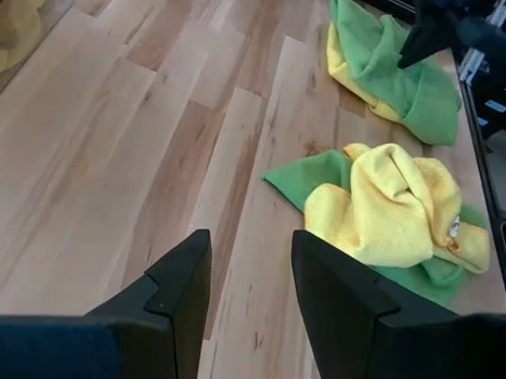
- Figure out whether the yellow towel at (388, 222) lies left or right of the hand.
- Right
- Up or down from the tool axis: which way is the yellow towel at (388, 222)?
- Down
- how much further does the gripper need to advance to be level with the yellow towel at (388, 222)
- 18.3 cm
